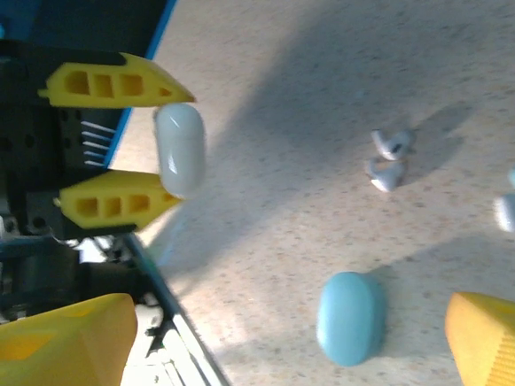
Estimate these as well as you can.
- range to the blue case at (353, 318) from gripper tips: 0.143 meters
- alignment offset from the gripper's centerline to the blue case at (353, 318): 0.042 meters right and 0.102 meters down
